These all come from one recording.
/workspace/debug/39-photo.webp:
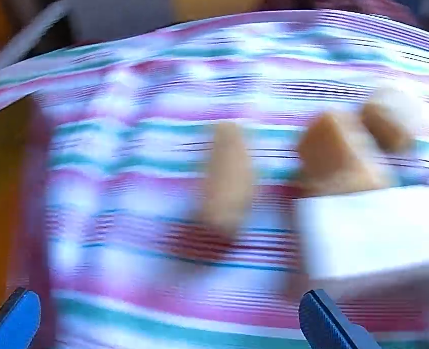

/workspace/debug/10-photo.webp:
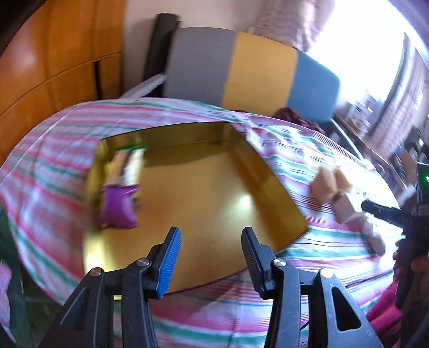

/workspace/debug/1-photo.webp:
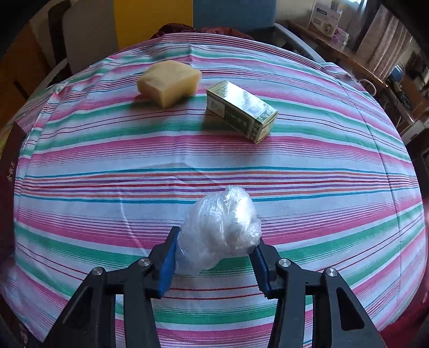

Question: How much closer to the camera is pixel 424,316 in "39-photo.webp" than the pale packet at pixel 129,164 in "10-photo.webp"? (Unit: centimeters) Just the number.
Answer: 9

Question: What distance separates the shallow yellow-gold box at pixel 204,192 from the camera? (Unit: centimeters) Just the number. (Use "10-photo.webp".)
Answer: 27

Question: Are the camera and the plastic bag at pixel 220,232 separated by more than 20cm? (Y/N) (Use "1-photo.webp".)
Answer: N

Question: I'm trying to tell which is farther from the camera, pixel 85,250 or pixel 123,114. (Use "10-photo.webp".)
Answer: pixel 123,114

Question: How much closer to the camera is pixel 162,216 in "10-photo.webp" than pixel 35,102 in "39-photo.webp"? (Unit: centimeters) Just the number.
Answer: 6

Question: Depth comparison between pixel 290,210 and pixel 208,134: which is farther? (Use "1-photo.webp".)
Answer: pixel 208,134

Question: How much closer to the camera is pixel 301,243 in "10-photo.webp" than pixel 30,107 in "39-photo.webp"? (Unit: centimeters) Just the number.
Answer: 8

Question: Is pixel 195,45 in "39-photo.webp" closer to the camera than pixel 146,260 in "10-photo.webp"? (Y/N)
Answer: N

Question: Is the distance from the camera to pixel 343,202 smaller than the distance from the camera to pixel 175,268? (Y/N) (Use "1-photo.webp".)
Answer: N

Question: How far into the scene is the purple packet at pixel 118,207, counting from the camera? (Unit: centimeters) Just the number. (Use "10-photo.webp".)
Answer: 20

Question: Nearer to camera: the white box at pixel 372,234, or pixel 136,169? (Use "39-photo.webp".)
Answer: white box at pixel 372,234

